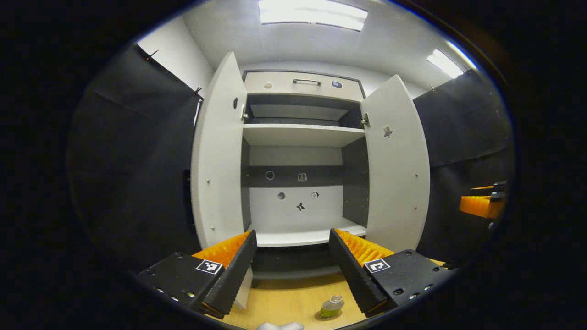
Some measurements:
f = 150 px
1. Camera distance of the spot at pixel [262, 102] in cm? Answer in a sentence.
From where the picture was taken, the spot at pixel [262, 102] is about 50.6 centimeters away.
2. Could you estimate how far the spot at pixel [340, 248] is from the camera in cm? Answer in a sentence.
The z-distance from the camera to the spot at pixel [340, 248] is 10.9 centimeters.
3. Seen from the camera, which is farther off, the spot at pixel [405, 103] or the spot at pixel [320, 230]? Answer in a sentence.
Of the spot at pixel [405, 103] and the spot at pixel [320, 230], the more remote from the camera is the spot at pixel [320, 230].
